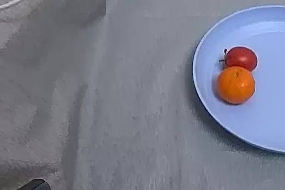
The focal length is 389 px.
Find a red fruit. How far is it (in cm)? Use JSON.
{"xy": [242, 58], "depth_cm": 39.7}
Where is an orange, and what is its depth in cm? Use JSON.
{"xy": [235, 84], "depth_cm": 37.3}
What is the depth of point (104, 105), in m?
0.407
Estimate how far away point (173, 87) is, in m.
0.411
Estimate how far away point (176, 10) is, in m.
0.491
